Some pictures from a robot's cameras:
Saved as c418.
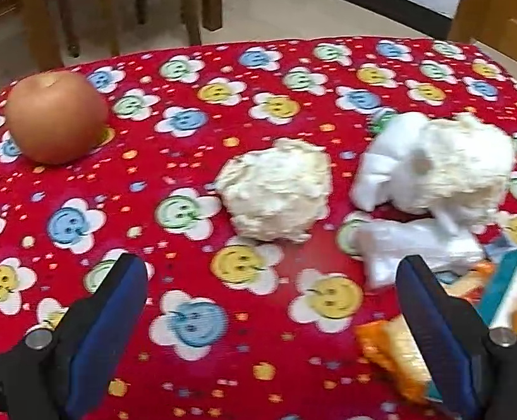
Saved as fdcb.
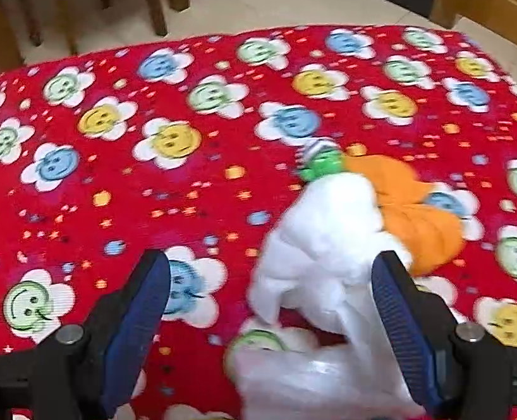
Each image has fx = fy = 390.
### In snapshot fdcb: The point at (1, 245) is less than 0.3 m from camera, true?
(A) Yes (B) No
(A)

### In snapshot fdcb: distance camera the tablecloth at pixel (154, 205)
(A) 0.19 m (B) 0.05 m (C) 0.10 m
(A)

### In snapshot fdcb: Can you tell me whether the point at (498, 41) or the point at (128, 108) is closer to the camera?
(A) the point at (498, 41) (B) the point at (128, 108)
(B)

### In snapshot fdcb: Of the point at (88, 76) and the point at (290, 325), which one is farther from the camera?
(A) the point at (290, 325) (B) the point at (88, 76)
(B)

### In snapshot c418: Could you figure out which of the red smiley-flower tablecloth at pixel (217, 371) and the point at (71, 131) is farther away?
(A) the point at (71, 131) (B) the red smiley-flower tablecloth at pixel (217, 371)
(A)

